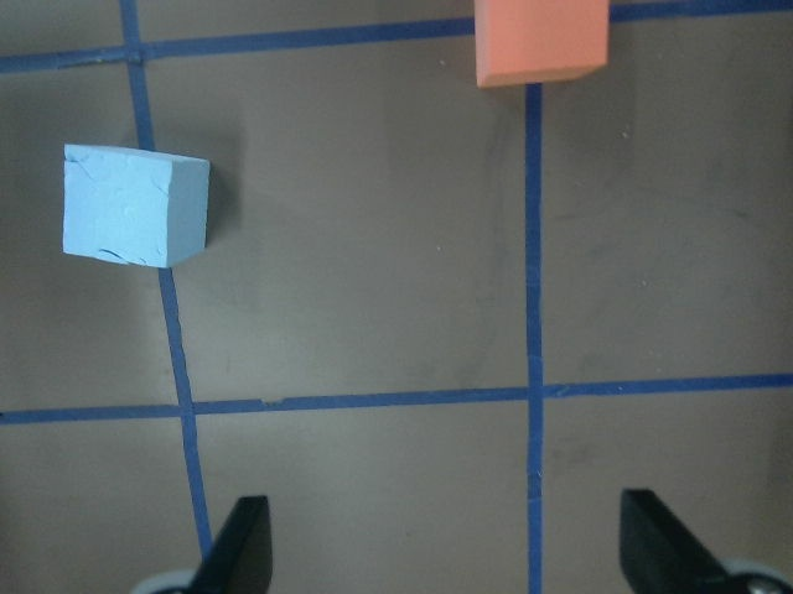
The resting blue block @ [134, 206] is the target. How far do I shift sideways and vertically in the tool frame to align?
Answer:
left by 15.6 centimetres and up by 9.0 centimetres
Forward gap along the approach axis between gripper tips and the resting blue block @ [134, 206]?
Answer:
16.3 centimetres
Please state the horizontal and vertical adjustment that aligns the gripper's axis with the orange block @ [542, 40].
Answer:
right by 5.8 centimetres and up by 16.9 centimetres
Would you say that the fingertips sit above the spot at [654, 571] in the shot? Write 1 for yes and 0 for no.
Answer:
1
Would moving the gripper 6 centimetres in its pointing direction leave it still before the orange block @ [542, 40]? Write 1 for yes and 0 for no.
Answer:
1
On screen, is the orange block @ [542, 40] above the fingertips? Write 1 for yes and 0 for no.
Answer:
1
